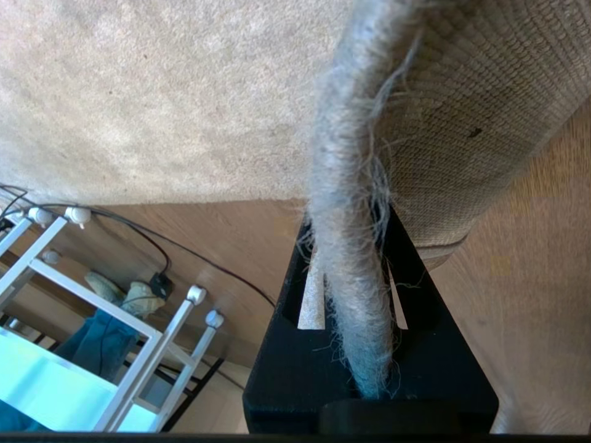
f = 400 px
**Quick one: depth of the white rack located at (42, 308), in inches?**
71.9in.

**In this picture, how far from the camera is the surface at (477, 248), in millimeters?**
462mm.

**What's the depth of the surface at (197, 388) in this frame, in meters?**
1.644m.

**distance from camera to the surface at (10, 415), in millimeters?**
1107mm.

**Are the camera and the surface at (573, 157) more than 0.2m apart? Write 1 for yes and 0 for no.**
1

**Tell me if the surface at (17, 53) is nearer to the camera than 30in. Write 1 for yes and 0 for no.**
1

